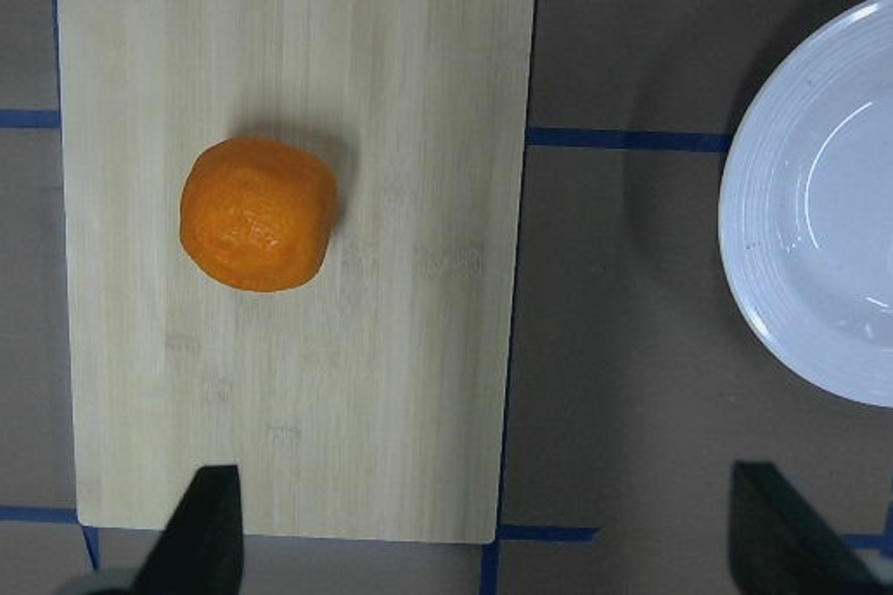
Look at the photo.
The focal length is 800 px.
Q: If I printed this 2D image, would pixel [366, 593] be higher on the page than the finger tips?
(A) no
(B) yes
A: (A)
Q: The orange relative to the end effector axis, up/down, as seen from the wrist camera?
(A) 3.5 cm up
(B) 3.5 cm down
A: (A)
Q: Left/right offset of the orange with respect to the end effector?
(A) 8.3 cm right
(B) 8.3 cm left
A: (B)
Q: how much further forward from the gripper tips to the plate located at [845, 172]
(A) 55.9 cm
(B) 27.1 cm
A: (B)
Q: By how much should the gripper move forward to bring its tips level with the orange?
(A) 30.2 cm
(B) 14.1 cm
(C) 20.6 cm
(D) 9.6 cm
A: (C)
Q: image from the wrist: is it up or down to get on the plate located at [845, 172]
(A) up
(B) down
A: (A)
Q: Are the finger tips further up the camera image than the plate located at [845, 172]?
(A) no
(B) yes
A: (A)
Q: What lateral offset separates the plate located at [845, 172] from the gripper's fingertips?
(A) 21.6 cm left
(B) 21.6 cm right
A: (B)
